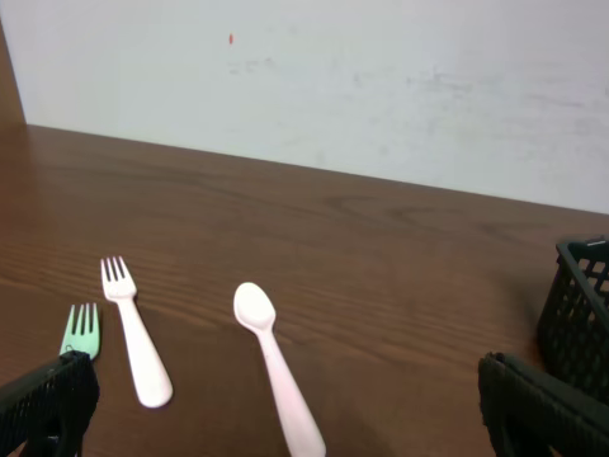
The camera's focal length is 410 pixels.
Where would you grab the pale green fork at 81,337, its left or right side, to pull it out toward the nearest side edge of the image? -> Left.
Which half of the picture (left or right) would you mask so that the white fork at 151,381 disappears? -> Left.
